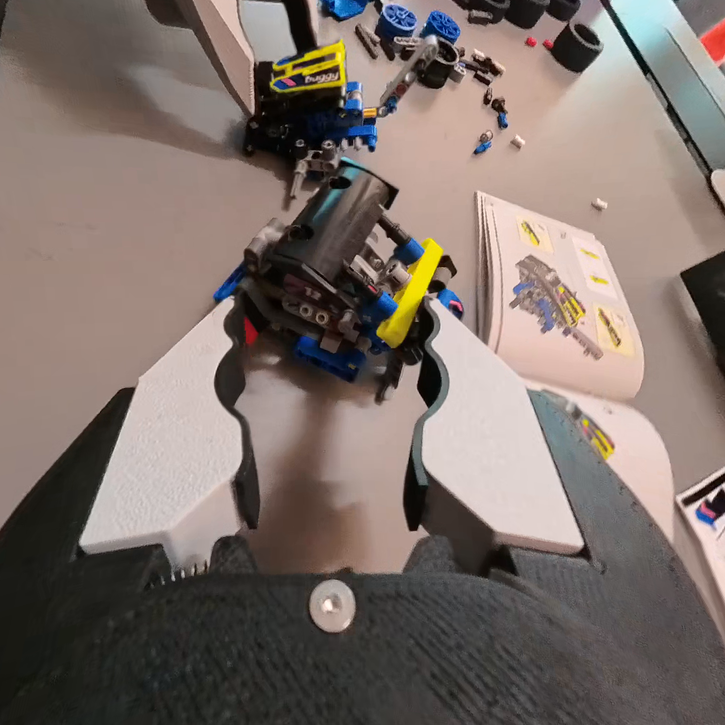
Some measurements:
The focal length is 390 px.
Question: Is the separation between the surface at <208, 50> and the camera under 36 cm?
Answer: yes

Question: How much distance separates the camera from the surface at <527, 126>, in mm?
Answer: 331 mm

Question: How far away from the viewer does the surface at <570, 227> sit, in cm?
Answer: 30.4 cm

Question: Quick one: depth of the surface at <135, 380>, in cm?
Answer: 16.1 cm

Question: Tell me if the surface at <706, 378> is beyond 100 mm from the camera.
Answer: yes

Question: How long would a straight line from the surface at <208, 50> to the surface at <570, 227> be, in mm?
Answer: 270 mm

